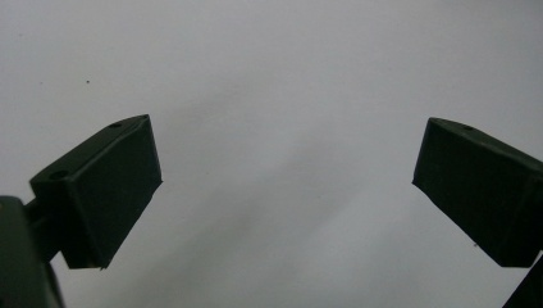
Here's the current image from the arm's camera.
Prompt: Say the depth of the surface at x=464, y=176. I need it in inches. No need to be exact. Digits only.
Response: 3

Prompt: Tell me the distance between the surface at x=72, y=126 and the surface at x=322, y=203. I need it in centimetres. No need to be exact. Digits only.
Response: 15

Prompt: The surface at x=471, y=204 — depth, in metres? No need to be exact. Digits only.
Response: 0.07

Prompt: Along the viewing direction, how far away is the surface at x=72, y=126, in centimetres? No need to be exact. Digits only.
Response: 16

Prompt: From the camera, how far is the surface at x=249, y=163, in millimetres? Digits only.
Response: 163

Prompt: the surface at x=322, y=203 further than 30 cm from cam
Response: No

